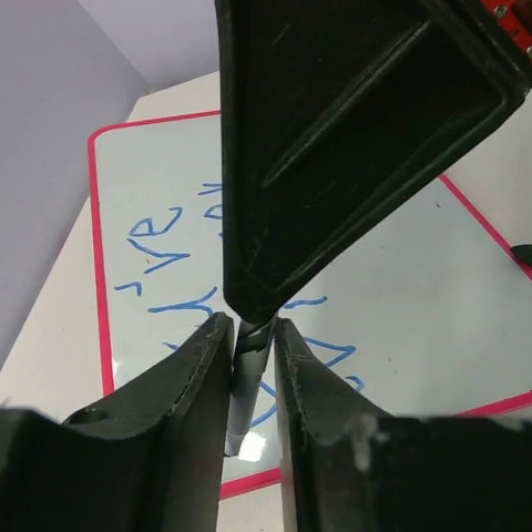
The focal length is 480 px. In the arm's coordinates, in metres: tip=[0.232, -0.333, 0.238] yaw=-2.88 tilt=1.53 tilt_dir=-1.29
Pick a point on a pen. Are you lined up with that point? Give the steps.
Pen: pixel (252, 346)
Where the gripper would land if lowered straight down: (426, 483)
Error right in the picture ~ 0.006 m, ignoring height (the point only appears left of the landing spot because of the viewpoint)
Error up in the picture ~ -0.013 m, ignoring height (the point only appears above the landing spot because of the viewpoint)
Picture right, in the arm's axes = (cos(yaw), sin(yaw)) = (cos(-2.88), sin(-2.88)) = (-0.966, -0.259)
Picture up, in the arm's axes = (-sin(yaw), cos(yaw)) = (0.259, -0.966)
Move = error right * picture right + error up * picture up = 0.006 * (-0.966, -0.259) + (-0.013) * (0.259, -0.966) = (-0.009, 0.011) m
New position = tip + move = (0.232, -0.333) + (-0.009, 0.011) = (0.223, -0.322) m
Distance to move = sqrt((-0.009)**2 + 0.011**2) = 0.014 m
Lined up (within 0.02 m)? 0.014 < 0.02, so yes
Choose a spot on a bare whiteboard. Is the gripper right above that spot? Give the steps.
Bare whiteboard: pixel (438, 326)
Where the gripper would land if lowered straight down: (426, 483)
Error right in the picture ~ 0.037 m
Error up in the picture ~ 0.071 m
Picture right, in the arm's axes = (cos(yaw), sin(yaw)) = (cos(-2.88), sin(-2.88)) = (-0.966, -0.259)
Picture up, in the arm's axes = (-sin(yaw), cos(yaw)) = (0.259, -0.966)
Move = error right * picture right + error up * picture up = 0.037 * (-0.966, -0.259) + 0.071 * (0.259, -0.966) = (-0.017, -0.078) m
New position = tip + move = (0.232, -0.333) + (-0.017, -0.078) = (0.215, -0.411) m
Distance to move = sqrt((-0.017)**2 + (-0.078)**2) = 0.080 m
Lined up (within 0.02 m)? 0.080 >= 0.02, so no
